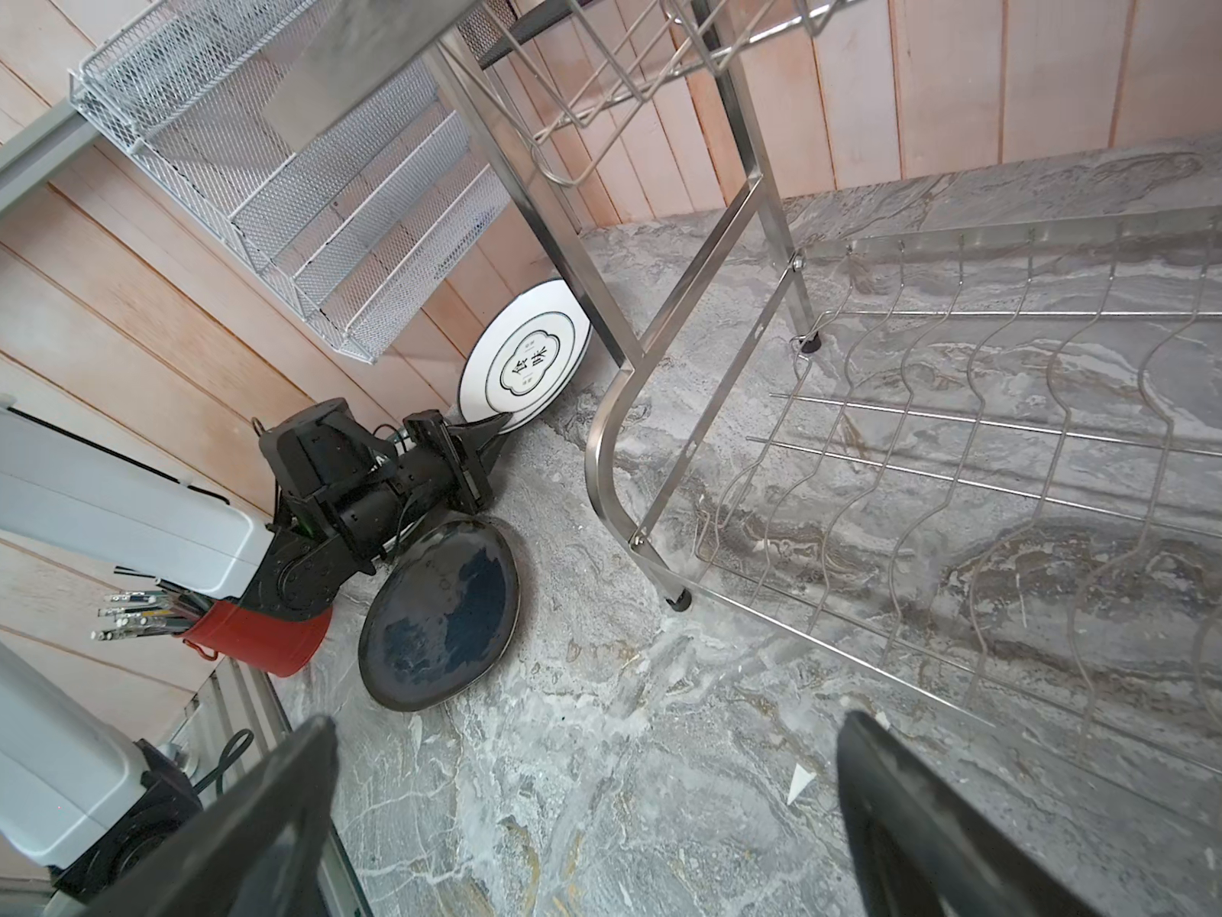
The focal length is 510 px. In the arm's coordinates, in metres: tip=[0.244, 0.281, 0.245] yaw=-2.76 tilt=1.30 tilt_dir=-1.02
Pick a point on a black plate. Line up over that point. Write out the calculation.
Black plate: pixel (444, 609)
Spot straight below the gripper: (841, 889)
Gap right in the image ~ -0.273 m
Gap up in the image ~ 0.205 m
Image right, in the arm's axes = (cos(yaw), sin(yaw)) = (cos(-2.76), sin(-2.76)) = (-0.928, -0.372)
Image up, in the arm's axes = (-sin(yaw), cos(yaw)) = (0.372, -0.928)
Move = gap right * image right + gap up * image up = -0.273 * (-0.928, -0.372) + 0.205 * (0.372, -0.928) = (0.330, -0.089) m
New position = tip + move = (0.244, 0.281) + (0.330, -0.089) = (0.574, 0.192) m
Length of the move = sqrt(0.330**2 + (-0.089)**2) = 0.342 m
Already lined up (within 0.02 m)? 0.342 >= 0.02, so no
